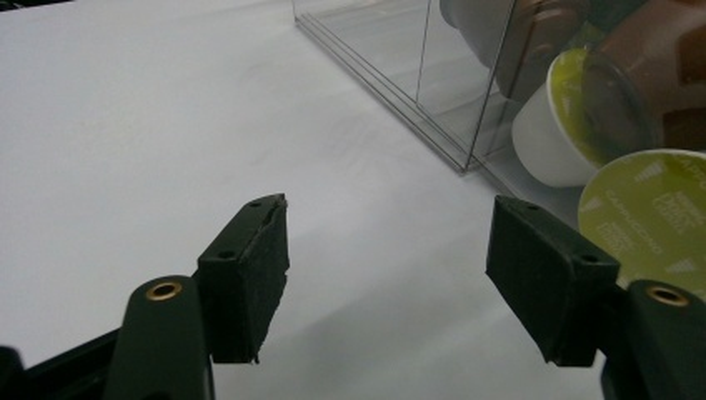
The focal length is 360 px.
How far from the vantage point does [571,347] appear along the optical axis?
79 millimetres

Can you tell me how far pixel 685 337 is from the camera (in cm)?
5.7

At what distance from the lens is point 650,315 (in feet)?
0.206
